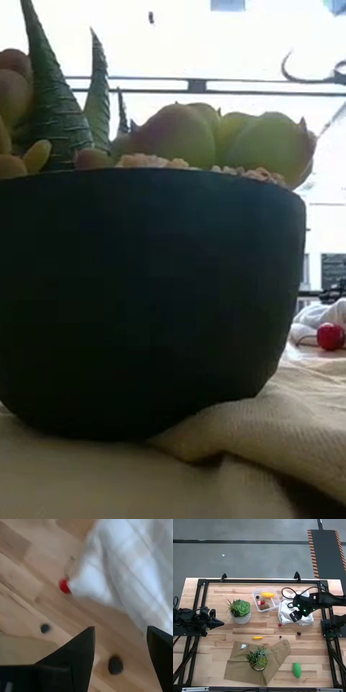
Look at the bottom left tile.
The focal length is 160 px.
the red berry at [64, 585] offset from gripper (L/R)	Left: 2.9 inches
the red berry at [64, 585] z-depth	8.7 inches
